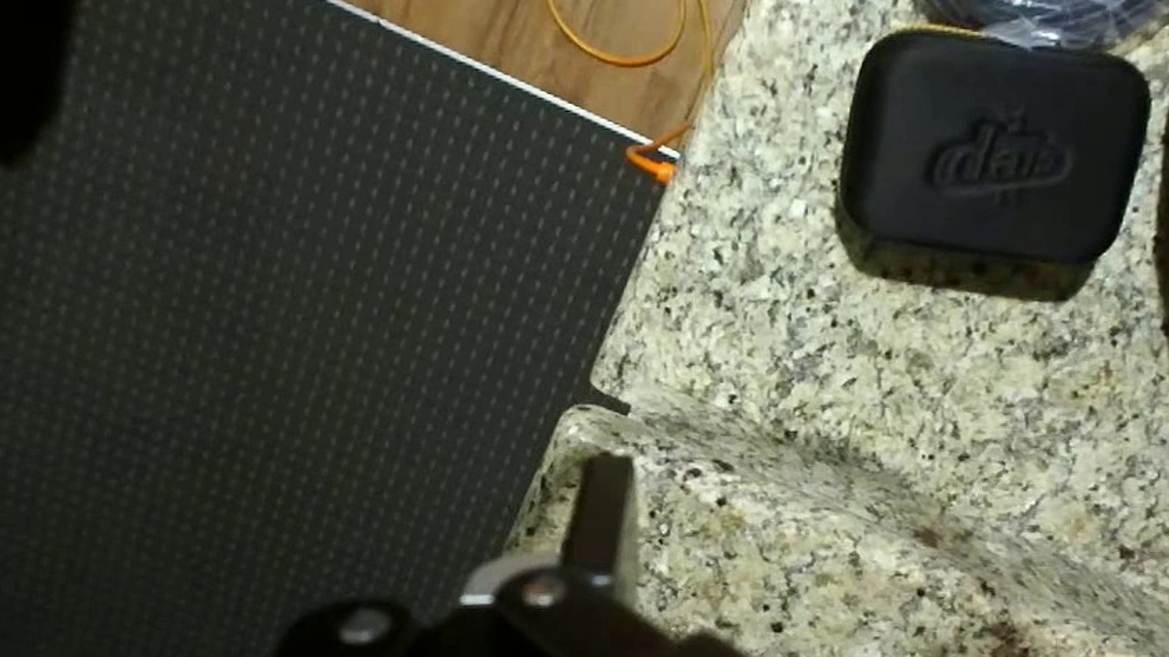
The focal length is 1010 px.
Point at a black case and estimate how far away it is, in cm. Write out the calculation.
Position in the image: (993, 141)
Opposite edges: (848, 129), (1136, 166)
Apparent span = sqrt((1136 - 848)^2 + (166 - 129)^2) = 290 px
Actual span: about 13.3 cm
Distance = focal length * actual span / apparent span = 1010 * 13.3 / 290 = 46.3 cm
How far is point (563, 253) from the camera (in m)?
1.44
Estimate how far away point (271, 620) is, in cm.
168.3
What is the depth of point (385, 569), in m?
1.64
